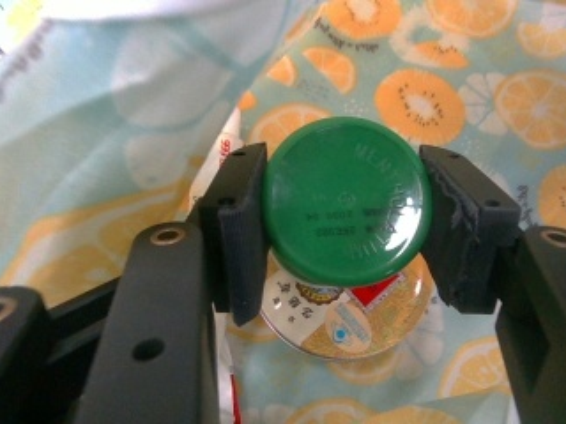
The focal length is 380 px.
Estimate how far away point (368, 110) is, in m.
0.196
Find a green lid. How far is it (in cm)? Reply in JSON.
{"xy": [345, 202], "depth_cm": 9.7}
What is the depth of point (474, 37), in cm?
21.7
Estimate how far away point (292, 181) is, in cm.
9.8
